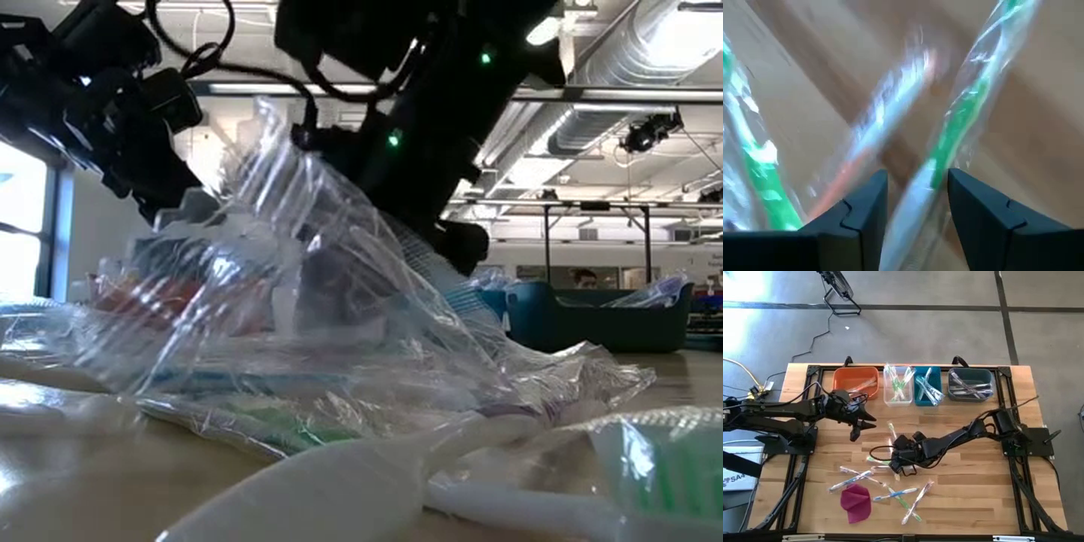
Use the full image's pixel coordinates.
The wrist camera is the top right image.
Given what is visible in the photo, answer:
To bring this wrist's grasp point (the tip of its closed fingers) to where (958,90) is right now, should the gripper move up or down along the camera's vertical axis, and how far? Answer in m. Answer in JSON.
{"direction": "up", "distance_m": 0.042}

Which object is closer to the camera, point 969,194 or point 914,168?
point 969,194

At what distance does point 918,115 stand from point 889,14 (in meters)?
0.066

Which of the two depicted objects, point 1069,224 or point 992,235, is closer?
point 992,235

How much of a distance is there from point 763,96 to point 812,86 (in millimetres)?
27

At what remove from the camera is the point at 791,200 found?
0.114 meters

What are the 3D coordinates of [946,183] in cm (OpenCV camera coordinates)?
(2.0, 2.2, 11.3)

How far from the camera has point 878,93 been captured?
0.128 meters

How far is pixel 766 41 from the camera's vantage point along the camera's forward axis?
5.49 inches

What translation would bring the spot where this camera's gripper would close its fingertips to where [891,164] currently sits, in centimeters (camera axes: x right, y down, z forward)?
(-1.4, -0.4, 0.8)

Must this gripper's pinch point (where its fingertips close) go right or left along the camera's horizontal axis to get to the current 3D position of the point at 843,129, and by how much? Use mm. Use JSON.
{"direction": "left", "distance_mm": 39}

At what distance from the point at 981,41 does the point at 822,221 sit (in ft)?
0.401

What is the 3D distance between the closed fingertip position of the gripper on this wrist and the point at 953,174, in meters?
0.017

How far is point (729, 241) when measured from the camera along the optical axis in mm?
33

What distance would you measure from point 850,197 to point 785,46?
10.7 cm

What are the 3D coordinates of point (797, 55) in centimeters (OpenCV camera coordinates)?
(-6.0, -4.5, 13.6)

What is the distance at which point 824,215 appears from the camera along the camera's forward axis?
0.211 ft

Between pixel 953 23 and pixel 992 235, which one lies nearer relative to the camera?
pixel 992 235

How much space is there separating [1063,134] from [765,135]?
0.148m

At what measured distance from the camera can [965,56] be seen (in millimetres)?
132

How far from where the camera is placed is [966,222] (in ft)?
0.277

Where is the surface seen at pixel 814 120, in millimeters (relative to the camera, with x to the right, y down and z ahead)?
(-46, -8, 125)

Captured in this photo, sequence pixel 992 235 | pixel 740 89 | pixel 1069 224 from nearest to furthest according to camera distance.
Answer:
1. pixel 992 235
2. pixel 1069 224
3. pixel 740 89

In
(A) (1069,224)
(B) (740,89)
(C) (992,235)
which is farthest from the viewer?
(B) (740,89)

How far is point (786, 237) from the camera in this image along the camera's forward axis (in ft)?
0.110

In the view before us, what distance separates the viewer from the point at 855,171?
0.383 feet

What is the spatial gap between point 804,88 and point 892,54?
0.051 m
